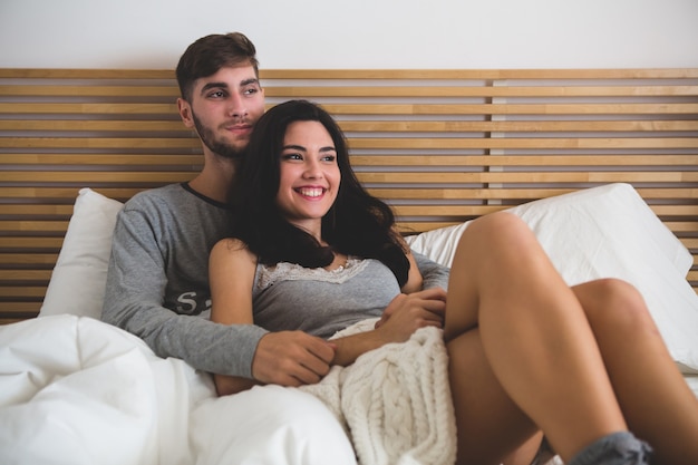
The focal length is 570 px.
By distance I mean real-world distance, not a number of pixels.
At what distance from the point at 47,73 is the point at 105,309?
91cm

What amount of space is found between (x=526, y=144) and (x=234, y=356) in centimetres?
124

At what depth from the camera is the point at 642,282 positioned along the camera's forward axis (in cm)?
153

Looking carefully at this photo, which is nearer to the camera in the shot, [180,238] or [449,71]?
[180,238]

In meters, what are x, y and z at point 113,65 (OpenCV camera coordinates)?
(-0.74, -0.53, 1.81)

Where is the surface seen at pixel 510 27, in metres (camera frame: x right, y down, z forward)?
(0.52, -0.66, 1.84)

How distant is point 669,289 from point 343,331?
95 cm

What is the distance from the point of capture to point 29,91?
1.78 m

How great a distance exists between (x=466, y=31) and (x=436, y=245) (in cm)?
70

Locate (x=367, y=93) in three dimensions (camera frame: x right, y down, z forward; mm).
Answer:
(58, -443, 1821)

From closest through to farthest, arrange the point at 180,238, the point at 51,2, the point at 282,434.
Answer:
the point at 282,434 → the point at 180,238 → the point at 51,2

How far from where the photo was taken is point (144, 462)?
85 centimetres

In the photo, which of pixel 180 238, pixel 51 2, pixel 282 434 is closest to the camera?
pixel 282 434

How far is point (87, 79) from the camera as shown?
1814mm

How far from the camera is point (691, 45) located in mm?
1868

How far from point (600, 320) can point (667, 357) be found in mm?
97

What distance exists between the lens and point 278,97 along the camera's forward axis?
1.82 m

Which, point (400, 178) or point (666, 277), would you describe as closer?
point (666, 277)

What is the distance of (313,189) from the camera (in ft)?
4.52

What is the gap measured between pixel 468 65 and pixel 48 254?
58.4 inches

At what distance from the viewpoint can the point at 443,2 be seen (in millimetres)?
1828

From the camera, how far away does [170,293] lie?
1.45m
